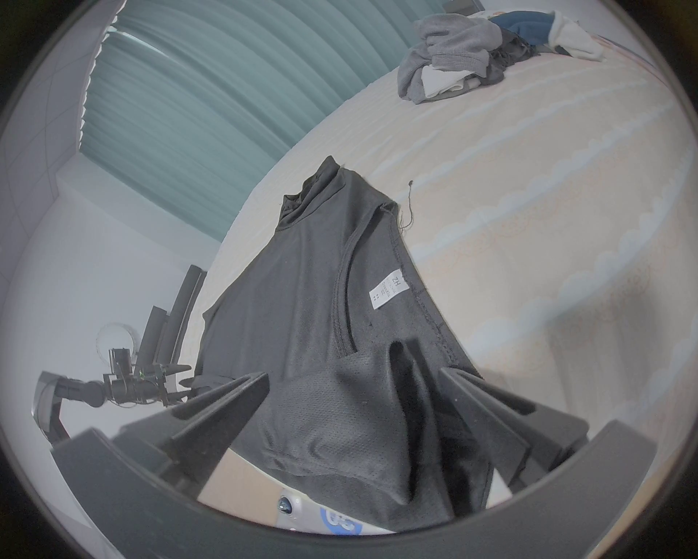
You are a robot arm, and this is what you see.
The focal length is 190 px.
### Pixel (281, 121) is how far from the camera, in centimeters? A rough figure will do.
115

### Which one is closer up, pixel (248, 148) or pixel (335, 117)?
pixel (335, 117)

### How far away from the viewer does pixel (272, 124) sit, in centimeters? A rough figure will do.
116

